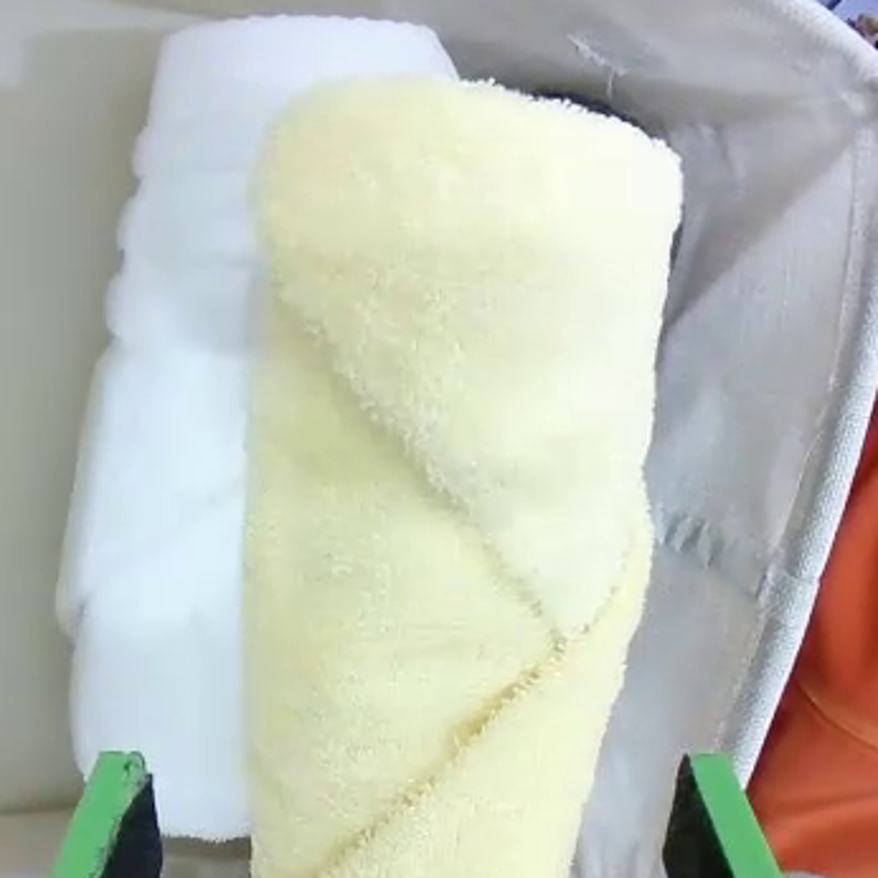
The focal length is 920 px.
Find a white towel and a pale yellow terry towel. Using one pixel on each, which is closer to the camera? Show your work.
White towel: at (150, 595), depth: about 21.4 cm
Pale yellow terry towel: at (465, 234), depth: about 13.4 cm
Compare the depths: 13.4 < 21.4
Closer: pale yellow terry towel
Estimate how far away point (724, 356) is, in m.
0.25
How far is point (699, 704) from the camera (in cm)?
26.7
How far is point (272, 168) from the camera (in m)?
0.14
